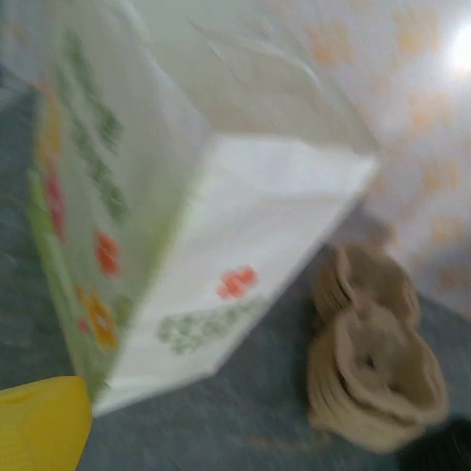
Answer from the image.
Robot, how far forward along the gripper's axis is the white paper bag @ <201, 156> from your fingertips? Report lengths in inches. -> About 3.4 inches
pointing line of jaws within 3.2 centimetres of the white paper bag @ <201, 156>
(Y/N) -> N
